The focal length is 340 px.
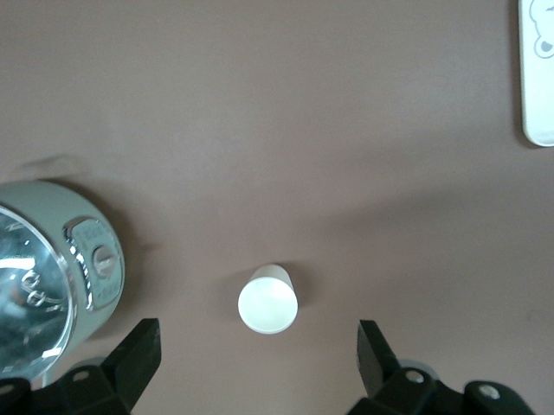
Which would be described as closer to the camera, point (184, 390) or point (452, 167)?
point (452, 167)

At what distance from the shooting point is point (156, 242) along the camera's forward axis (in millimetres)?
510

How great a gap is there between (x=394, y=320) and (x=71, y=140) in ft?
1.82

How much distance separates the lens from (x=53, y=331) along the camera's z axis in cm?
45.4

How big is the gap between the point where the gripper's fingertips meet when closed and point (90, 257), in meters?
0.33

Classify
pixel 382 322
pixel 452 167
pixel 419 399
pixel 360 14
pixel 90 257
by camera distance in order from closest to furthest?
1. pixel 419 399
2. pixel 90 257
3. pixel 360 14
4. pixel 452 167
5. pixel 382 322

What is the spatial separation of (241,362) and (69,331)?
0.859ft

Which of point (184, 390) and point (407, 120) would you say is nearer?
point (407, 120)

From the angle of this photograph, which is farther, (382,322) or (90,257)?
(382,322)

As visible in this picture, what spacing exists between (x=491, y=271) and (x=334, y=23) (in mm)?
426

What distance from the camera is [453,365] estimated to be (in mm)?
529

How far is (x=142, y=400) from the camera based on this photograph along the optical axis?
1.831ft

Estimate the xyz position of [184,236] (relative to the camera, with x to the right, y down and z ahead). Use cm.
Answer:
(-14.3, 3.8, 50.7)

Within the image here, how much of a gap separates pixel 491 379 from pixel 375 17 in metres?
0.57

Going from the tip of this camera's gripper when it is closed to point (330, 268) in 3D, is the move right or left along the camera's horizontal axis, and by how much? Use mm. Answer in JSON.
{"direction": "right", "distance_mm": 87}

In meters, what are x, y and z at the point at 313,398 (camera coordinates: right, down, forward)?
(0.056, 0.307, 0.547)

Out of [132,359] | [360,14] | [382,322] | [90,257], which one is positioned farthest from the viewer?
[382,322]

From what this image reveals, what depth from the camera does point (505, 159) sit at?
0.47m

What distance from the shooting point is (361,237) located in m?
0.50

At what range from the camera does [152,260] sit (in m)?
0.52

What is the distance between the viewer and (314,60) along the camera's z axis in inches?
18.00

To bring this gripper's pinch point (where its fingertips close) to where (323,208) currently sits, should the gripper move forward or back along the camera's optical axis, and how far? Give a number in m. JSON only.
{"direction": "forward", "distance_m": 0.328}

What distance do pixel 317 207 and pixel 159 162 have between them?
23.9cm

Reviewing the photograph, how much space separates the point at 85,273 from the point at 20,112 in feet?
0.90

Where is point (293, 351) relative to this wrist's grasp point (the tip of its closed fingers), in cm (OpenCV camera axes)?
(3.1, 16.2, 37.0)

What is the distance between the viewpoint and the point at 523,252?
0.49m

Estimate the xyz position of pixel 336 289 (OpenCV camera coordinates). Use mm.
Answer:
(87, 119, 514)
